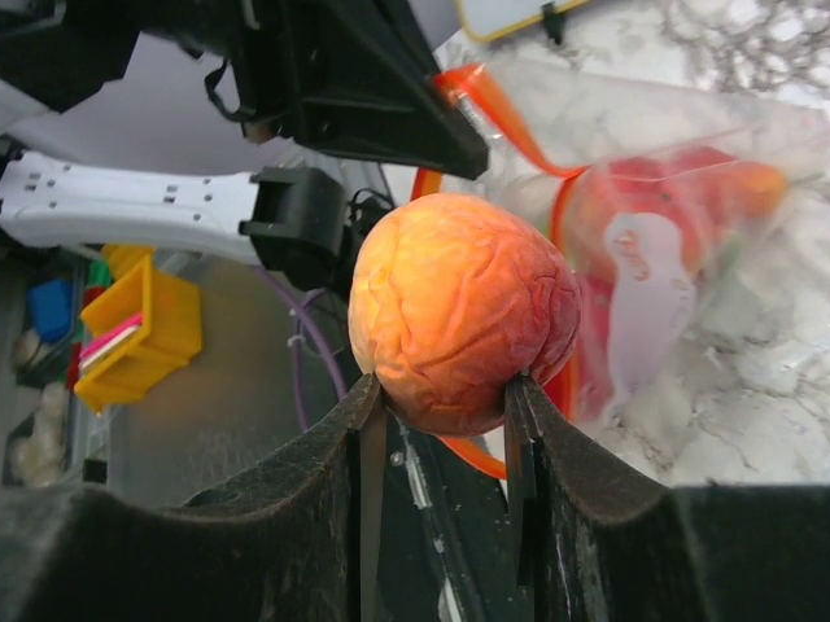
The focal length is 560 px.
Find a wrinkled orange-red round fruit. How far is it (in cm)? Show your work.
Location: (466, 290)
Edges: (378, 377), (539, 232)
Apparent size = sqrt((539 - 378)^2 + (377 - 232)^2) = 217 px
Physical size: about 5.3 cm
Depth = focal length * physical size / apparent size = 560 * 5.3 / 217 = 13.7 cm
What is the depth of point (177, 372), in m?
0.703
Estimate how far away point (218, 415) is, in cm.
62.5
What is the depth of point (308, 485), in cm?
7.6
